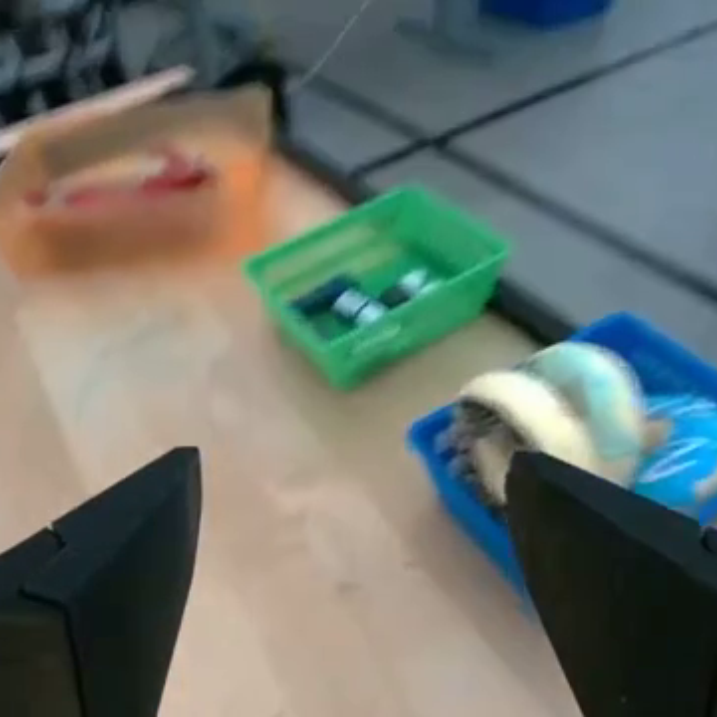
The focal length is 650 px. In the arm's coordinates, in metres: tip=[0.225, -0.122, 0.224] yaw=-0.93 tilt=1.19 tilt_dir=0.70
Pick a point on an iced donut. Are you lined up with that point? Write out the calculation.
Iced donut: pixel (516, 417)
Where the gripper would land if lowered vertically: below the image
Gap right in the image ≈ 0.068 m
Gap up in the image ≈ 0.114 m
Image right, in the arm's axes = (cos(yaw), sin(yaw)) = (cos(-0.93), sin(-0.93)) = (0.598, -0.802)
Image up, in the arm's axes = (-sin(yaw), cos(yaw)) = (0.802, 0.598)
Move = gap right * image right + gap up * image up = 0.068 * (0.598, -0.802) + 0.114 * (0.802, 0.598) = (0.132, 0.014) m
Goal = tip + move = (0.225, -0.122) + (0.132, 0.014) = (0.357, -0.108) m
Distance to move = sqrt(0.132^2 + 0.014^2) = 0.133 m
Lined up (within 0.02 m)? 0.133 >= 0.02, so no
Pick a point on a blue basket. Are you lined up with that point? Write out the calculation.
Blue basket: pixel (672, 371)
Where the gripper would land if lowered vertically: below the image
Gap right in the image ≈ 0.169 m
Gap up in the image ≈ 0.178 m
Image right, in the arm's axes = (cos(yaw), sin(yaw)) = (cos(-0.93), sin(-0.93)) = (0.598, -0.802)
Image up, in the arm's axes = (-sin(yaw), cos(yaw)) = (0.802, 0.598)
Move = gap right * image right + gap up * image up = 0.169 * (0.598, -0.802) + 0.178 * (0.802, 0.598) = (0.244, -0.029) m
Goal = tip + move = (0.225, -0.122) + (0.244, -0.029) = (0.469, -0.151) m
Distance to move = sqrt(0.244^2 + (-0.029)^2) = 0.246 m
Lined up (within 0.02 m)? 0.246 >= 0.02, so no
